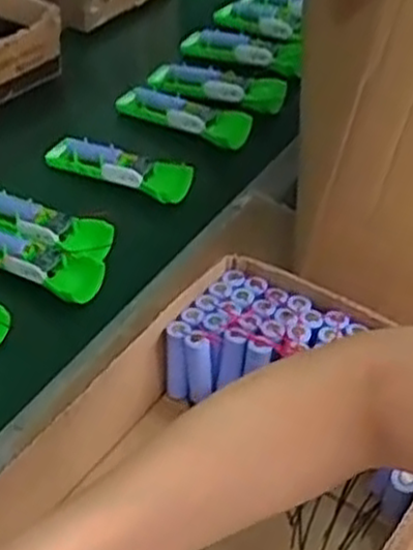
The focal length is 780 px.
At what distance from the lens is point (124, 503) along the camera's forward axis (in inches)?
13.22

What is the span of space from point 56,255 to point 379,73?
306 mm

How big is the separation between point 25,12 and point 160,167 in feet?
0.892

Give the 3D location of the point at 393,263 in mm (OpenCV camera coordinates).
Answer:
(151, -6, 672)

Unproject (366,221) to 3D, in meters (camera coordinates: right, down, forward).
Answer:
(0.124, -0.038, 0.649)

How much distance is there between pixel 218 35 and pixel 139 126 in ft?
0.457

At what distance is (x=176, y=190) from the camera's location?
78.1cm

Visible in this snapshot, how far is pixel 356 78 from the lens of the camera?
0.571 m

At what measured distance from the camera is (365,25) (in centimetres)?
55.4

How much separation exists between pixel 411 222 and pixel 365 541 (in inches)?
10.22

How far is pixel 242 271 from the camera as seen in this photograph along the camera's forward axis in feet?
2.006

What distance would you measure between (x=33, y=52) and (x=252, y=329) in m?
0.475

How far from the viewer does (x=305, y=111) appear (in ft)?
2.110

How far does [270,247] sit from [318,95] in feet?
0.740

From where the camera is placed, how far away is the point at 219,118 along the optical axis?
0.856 m

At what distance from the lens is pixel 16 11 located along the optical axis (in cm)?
91.5

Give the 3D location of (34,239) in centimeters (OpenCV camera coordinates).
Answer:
(-15.9, -3.2, 71.5)

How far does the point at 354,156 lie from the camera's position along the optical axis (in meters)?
0.609
